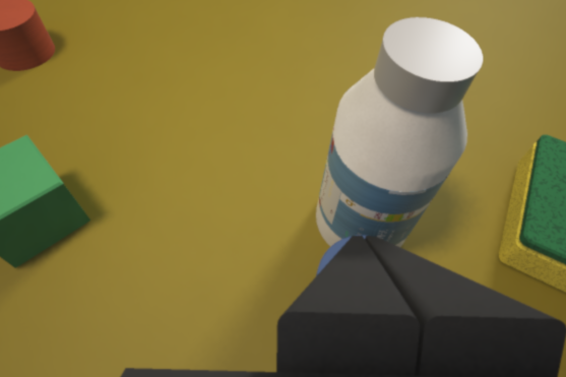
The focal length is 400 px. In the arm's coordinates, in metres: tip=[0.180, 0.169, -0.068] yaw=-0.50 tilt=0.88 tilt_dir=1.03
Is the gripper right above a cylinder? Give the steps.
Cylinder: at (14, 34)
Spot straight below the gripper: (357, 264)
Error right in the image ≈ -0.192 m
Error up in the image ≈ 0.136 m
Image right, in the arm's axes = (cos(yaw), sin(yaw)) = (cos(-0.50), sin(-0.50)) = (0.878, -0.479)
Image up, in the arm's axes = (-sin(yaw), cos(yaw)) = (0.479, 0.878)
Move = error right × image right + error up × image up = -0.192 × (0.878, -0.479) + 0.136 × (0.479, 0.878) = (-0.103, 0.211) m
Goal = tip + move = (0.180, 0.169) + (-0.103, 0.211) = (0.077, 0.380) m
Distance to move = √((-0.103)² + 0.211²) = 0.235 m
Lined up (within 0.02 m)? 0.235 ≥ 0.02, so no
